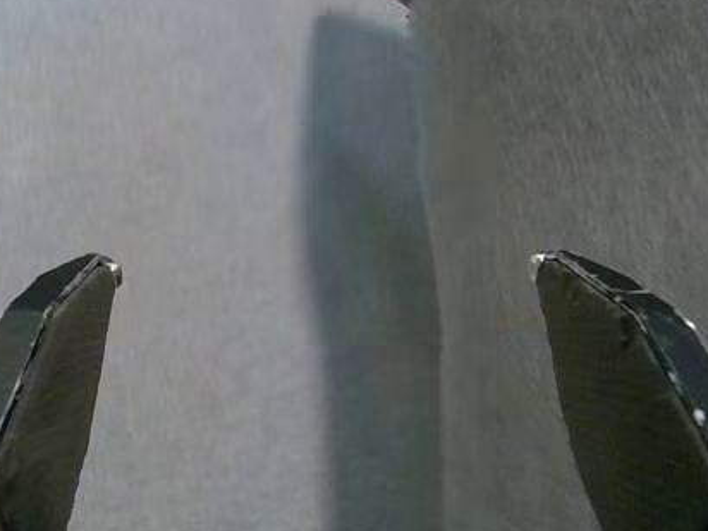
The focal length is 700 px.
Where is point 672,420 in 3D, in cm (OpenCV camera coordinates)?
(3.4, 1.6, 8.1)

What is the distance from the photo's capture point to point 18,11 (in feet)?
1.295

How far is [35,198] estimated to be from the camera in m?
0.341

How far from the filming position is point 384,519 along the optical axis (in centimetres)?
31.4

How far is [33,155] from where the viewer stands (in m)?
0.351

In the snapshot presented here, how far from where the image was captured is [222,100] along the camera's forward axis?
0.387 metres

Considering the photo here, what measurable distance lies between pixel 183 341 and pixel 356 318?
8.4 centimetres

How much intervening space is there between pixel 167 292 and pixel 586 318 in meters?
0.264

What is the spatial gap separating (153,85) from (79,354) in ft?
1.067

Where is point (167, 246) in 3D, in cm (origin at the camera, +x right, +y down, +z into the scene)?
(-9.3, -0.9, 34.4)

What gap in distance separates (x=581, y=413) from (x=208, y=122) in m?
0.315

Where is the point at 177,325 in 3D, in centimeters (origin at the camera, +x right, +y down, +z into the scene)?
(-8.3, 2.8, 32.9)

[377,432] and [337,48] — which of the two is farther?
[337,48]

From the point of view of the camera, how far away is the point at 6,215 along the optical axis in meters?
0.334

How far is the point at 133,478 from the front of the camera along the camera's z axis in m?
0.300

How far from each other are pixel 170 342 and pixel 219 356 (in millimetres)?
23

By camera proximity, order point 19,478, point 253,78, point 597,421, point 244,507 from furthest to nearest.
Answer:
point 253,78, point 244,507, point 597,421, point 19,478

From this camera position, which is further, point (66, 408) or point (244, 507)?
point (244, 507)

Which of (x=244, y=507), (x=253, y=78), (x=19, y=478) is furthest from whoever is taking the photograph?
(x=253, y=78)

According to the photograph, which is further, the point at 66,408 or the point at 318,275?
the point at 318,275

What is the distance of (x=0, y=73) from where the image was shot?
372mm

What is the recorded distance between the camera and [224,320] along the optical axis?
0.334 m

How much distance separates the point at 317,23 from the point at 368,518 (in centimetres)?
28.2
